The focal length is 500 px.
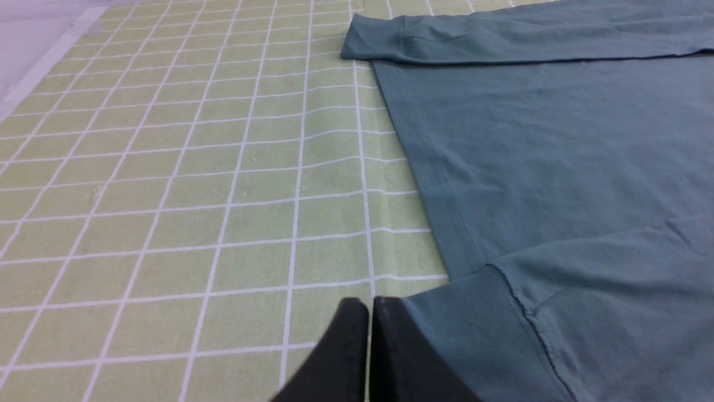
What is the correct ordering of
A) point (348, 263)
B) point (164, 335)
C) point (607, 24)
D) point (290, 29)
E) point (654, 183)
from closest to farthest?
point (164, 335) < point (348, 263) < point (654, 183) < point (607, 24) < point (290, 29)

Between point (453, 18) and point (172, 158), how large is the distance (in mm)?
341

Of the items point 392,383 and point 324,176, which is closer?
point 392,383

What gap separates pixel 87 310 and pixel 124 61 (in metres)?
0.354

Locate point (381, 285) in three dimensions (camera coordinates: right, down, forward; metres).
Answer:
(0.012, 0.044, 0.285)

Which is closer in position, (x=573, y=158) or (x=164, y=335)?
(x=164, y=335)

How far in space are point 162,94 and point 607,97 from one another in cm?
40.2

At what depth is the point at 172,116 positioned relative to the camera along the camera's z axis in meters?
0.453

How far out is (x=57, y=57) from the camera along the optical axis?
1.877 ft

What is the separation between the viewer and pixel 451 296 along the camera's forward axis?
0.904 ft

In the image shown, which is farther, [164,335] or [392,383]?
[164,335]

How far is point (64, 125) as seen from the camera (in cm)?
45.2

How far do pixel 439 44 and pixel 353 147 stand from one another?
18.3cm

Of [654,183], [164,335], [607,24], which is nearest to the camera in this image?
[164,335]

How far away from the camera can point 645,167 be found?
13.80 inches

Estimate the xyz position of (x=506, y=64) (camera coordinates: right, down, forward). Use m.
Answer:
(0.140, -0.136, 0.481)

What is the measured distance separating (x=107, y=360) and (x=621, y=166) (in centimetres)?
34.5

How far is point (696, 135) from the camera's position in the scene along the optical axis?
1.234 ft

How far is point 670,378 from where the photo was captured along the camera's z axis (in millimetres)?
233

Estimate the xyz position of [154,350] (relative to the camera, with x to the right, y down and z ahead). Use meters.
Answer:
(-0.107, 0.075, 0.265)

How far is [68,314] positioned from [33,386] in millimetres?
45

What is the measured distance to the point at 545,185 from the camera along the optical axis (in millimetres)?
344

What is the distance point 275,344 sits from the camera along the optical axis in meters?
0.263
